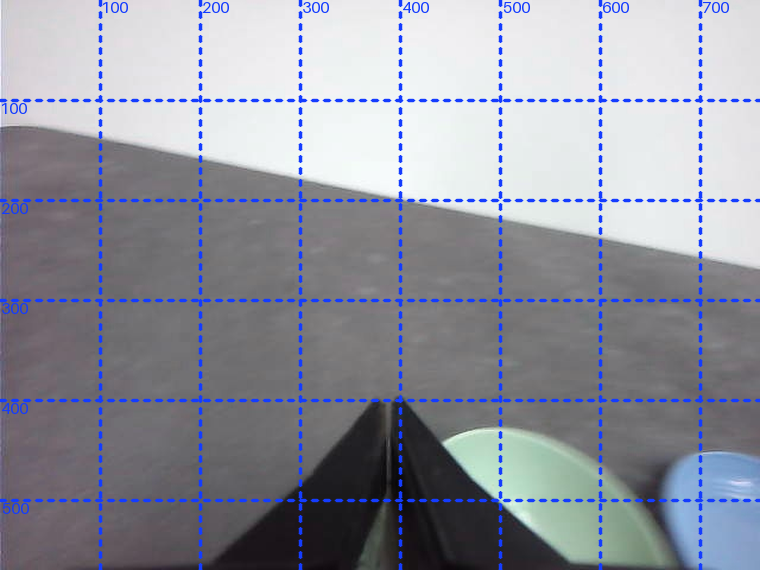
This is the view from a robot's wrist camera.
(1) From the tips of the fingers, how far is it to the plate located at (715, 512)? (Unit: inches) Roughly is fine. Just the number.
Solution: 15
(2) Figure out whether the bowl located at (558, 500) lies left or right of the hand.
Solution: right
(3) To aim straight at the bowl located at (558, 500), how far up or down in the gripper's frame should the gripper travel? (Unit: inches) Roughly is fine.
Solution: down 6
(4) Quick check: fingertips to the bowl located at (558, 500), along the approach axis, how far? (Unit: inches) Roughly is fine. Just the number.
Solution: 6
